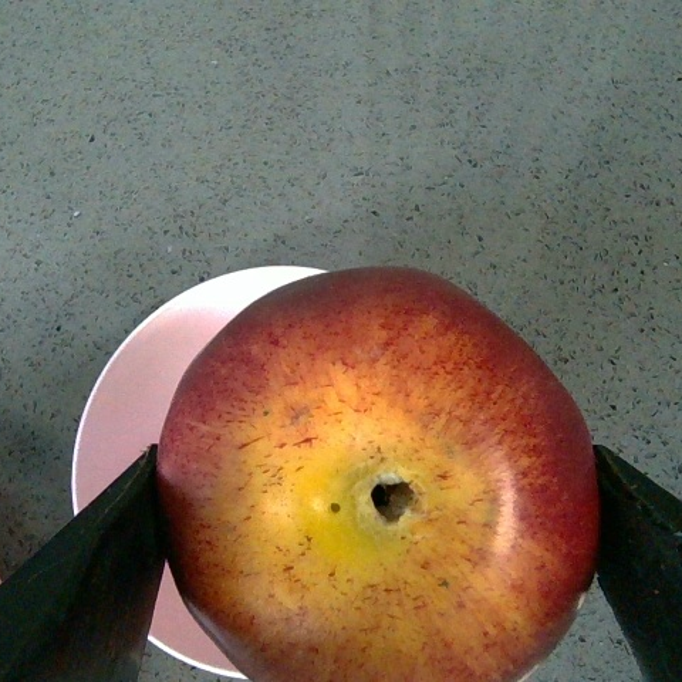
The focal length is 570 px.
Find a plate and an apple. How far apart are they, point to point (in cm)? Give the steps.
Plate: at (130, 398), depth ≈ 18.3 cm
Apple: at (377, 468), depth ≈ 7.5 cm
Difference in the image plane ≈ 6.8 cm
Depth difference = 18.3 - 7.5 = 10.8 cm
Straight-line distance = √(difference in the image plane² + depth difference²) = √(6.8² + 10.8²) = 12.8 cm
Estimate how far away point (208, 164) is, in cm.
26.8
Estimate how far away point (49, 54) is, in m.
0.311
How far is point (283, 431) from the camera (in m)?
0.077
